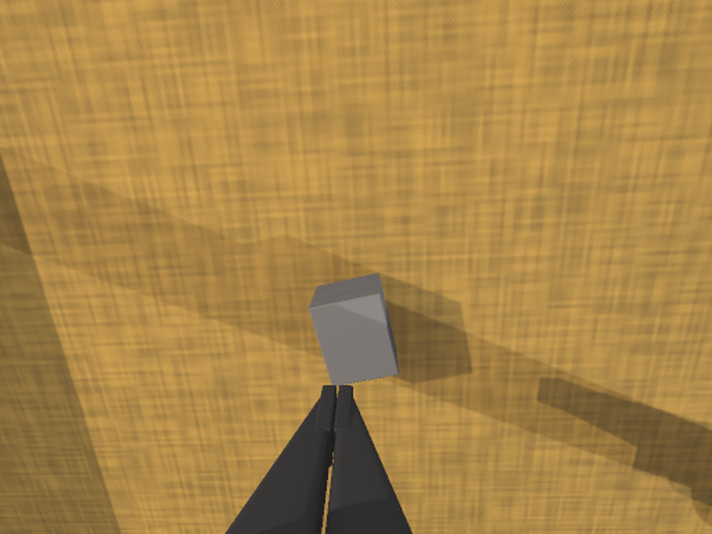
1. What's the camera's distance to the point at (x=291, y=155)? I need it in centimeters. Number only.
19.7
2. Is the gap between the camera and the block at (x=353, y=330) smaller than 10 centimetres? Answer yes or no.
No.
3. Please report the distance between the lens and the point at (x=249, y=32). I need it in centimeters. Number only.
18.1
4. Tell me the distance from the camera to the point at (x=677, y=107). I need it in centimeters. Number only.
18.4
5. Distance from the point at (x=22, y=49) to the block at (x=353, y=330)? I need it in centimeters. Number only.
21.3
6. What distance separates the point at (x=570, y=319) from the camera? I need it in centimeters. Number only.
21.9
